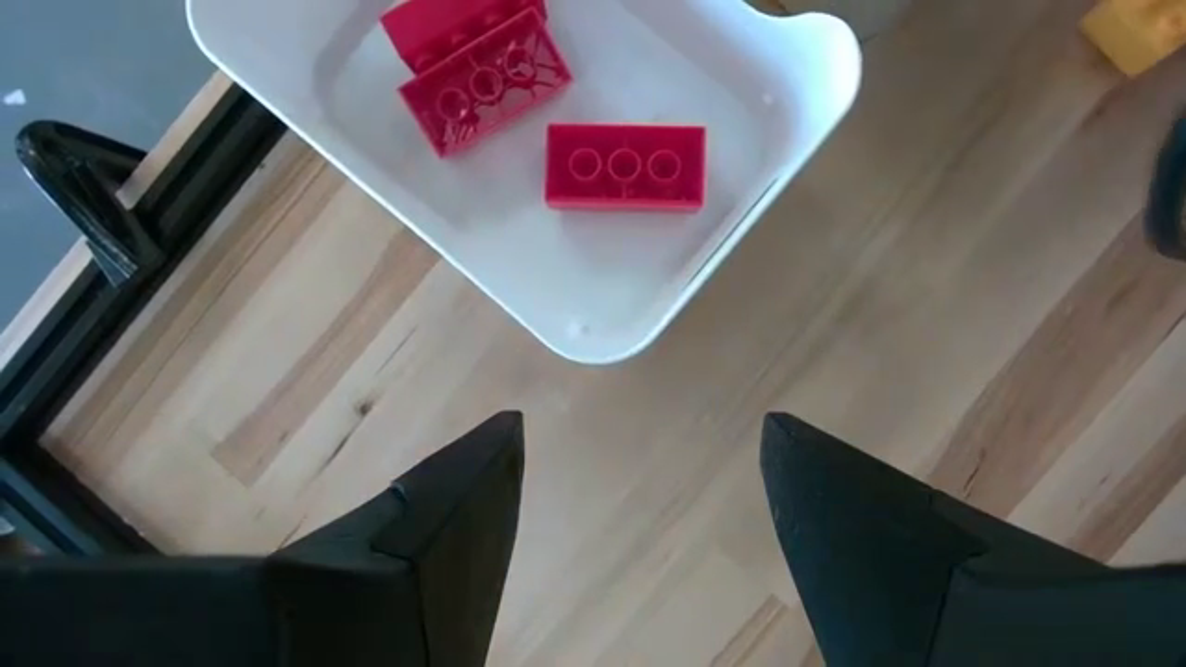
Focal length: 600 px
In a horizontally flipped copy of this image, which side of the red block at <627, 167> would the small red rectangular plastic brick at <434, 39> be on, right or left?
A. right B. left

A

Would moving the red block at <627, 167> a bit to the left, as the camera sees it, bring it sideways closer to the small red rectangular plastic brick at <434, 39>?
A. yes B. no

A

